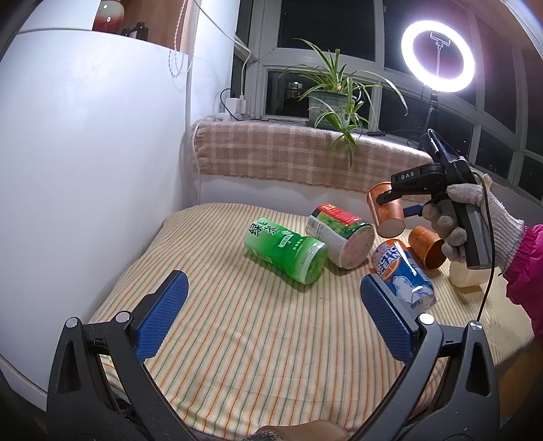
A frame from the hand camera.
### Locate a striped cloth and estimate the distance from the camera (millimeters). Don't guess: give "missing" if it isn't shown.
(238, 322), 218mm

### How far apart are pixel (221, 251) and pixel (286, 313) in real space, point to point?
Around 154mm.

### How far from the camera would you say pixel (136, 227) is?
It's about 345mm away.

